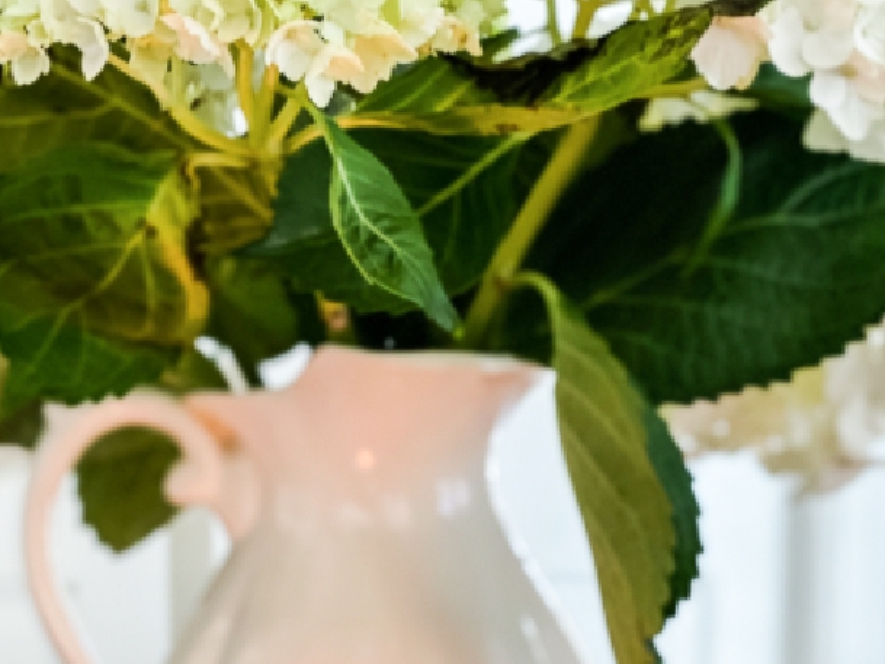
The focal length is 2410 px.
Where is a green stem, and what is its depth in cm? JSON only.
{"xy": [528, 227], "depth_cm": 70.9}
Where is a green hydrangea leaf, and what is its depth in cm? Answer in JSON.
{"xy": [619, 494], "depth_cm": 64.4}
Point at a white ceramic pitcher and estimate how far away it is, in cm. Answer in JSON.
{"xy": [361, 640], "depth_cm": 69.2}
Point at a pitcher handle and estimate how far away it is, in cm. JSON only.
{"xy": [179, 486], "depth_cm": 72.7}
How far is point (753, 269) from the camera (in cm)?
70.0
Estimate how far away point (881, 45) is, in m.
0.613
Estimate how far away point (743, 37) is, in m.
0.603
